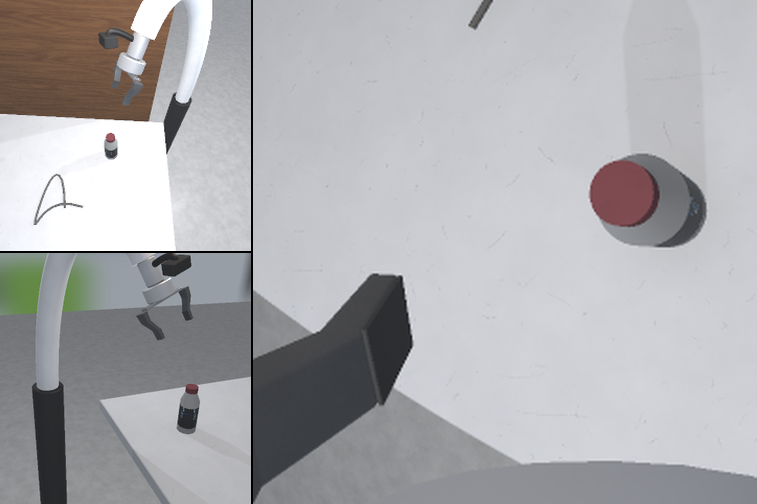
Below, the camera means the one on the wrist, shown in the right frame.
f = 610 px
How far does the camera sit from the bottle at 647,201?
26.4cm
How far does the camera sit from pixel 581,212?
40.4cm
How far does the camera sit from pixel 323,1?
51.4cm
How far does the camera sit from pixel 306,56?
52.0cm
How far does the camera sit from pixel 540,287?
41.7cm
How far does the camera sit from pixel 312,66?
51.6cm
